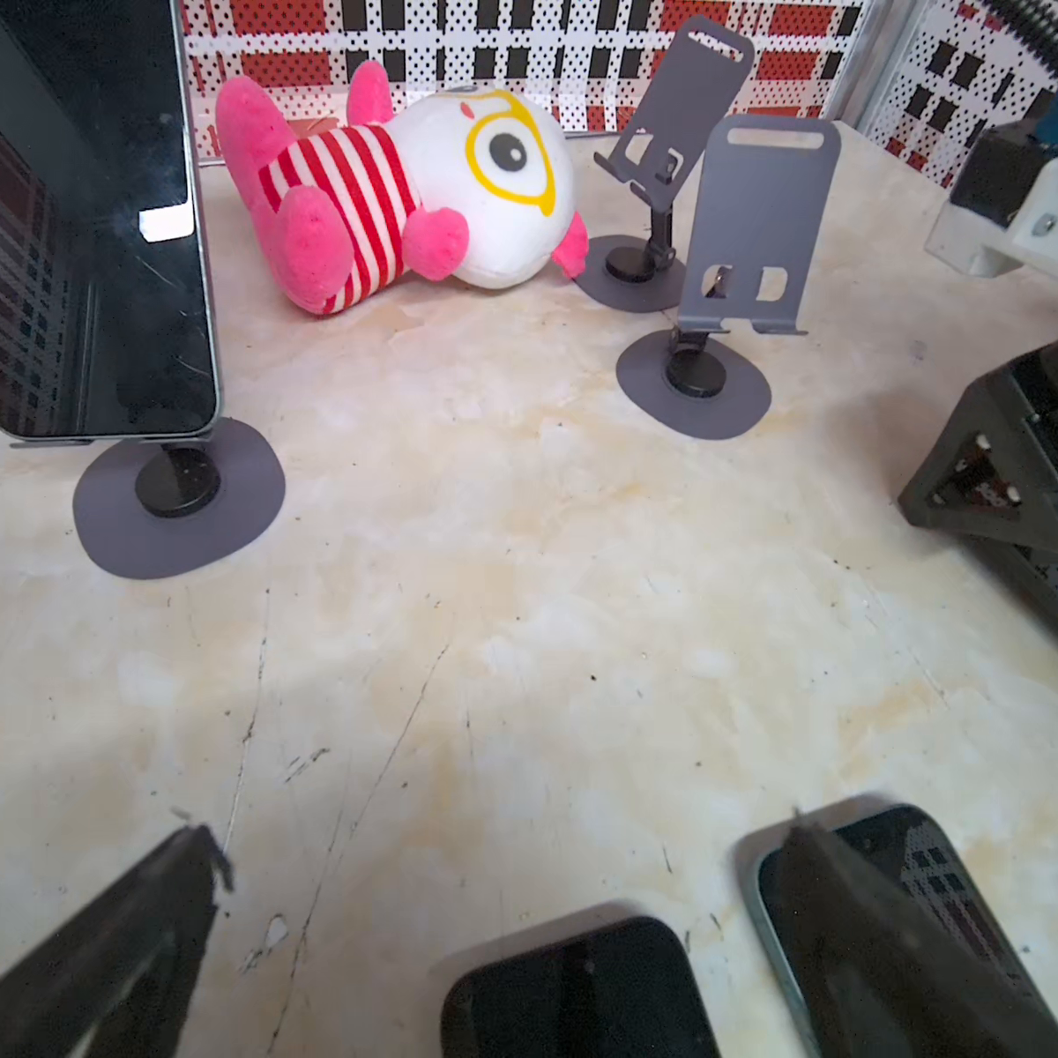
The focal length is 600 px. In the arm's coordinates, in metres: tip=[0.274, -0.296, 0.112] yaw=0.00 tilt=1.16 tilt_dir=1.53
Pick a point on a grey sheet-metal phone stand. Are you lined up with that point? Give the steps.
Grey sheet-metal phone stand: at (635, 273)
Spot straight below the gripper: (460, 956)
Offset right in the picture ≈ 0.100 m
Offset up in the picture ≈ 0.337 m
Picture right, in the arm's axes = (cos(yaw), sin(yaw)) = (cos(0.00), sin(0.00)) = (1.000, 0.000)
Picture up, in the arm's axes = (-sin(yaw), cos(yaw)) = (0.000, 1.000)
Move = offset right * picture right + offset up * picture up = 0.100 * (1.000, 0.000) + 0.337 * (0.000, 1.000) = (0.100, 0.337) m
Target = tip + move = (0.274, -0.296) + (0.100, 0.337) = (0.374, 0.041) m
Distance to move = sqrt(0.100^2 + 0.337^2) = 0.352 m
Lined up (within 0.02 m)? 0.352 >= 0.02, so no
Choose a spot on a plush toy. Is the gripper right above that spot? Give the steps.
Plush toy: at (435, 189)
Spot straight below the gripper: (460, 956)
Offset right in the picture ≈ -0.027 m
Offset up in the picture ≈ 0.307 m
Picture right, in the arm's axes = (cos(yaw), sin(yaw)) = (cos(0.00), sin(0.00)) = (1.000, 0.000)
Picture up, in the arm's axes = (-sin(yaw), cos(yaw)) = (0.000, 1.000)
Move = offset right * picture right + offset up * picture up = -0.027 * (1.000, 0.000) + 0.307 * (0.000, 1.000) = (-0.027, 0.307) m
Target = tip + move = (0.274, -0.296) + (-0.027, 0.307) = (0.247, 0.011) m
Distance to move = sqrt((-0.027)^2 + 0.307^2) = 0.308 m
Lined up (within 0.02 m)? 0.308 >= 0.02, so no
